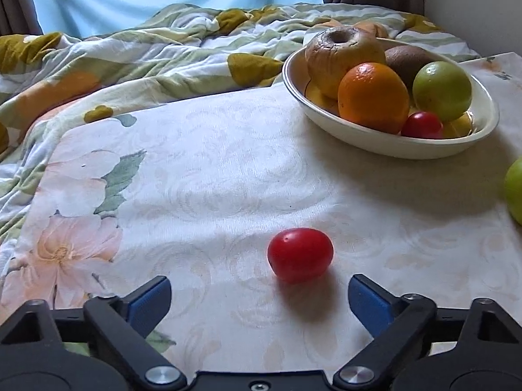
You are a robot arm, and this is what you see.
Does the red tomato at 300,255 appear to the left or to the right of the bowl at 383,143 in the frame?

left

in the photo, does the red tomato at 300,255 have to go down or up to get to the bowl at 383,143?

up

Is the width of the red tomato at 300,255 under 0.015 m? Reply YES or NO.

NO

